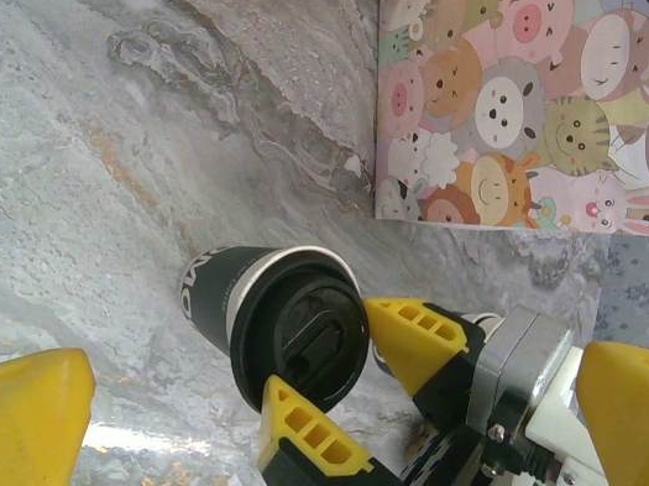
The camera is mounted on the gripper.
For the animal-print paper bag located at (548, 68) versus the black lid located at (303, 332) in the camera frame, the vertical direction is up.
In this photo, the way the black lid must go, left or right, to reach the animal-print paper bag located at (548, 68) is right.
